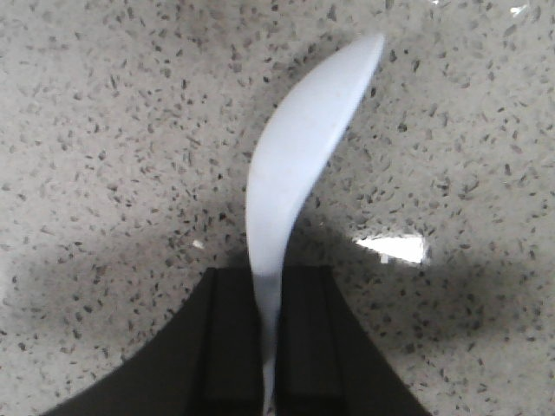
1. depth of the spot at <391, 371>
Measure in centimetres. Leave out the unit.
7.5
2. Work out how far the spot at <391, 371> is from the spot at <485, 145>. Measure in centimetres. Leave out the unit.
7.2
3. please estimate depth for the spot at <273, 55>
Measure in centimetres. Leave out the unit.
11.6
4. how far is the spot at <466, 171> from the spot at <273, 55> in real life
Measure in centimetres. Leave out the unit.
6.2
